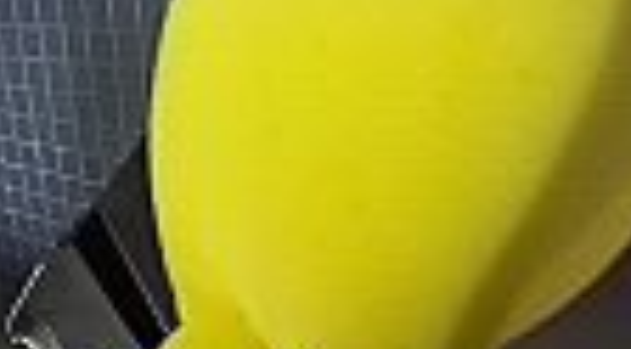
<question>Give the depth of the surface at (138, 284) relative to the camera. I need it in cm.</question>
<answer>about 49.2 cm</answer>
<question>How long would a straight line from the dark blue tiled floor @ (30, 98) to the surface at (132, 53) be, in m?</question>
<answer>about 0.264 m</answer>
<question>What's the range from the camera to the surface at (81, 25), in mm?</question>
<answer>about 704 mm</answer>
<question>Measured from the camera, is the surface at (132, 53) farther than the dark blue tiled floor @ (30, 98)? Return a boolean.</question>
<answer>false</answer>
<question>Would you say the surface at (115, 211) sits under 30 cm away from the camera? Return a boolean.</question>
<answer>false</answer>
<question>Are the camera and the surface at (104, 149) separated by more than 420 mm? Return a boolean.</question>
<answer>true</answer>
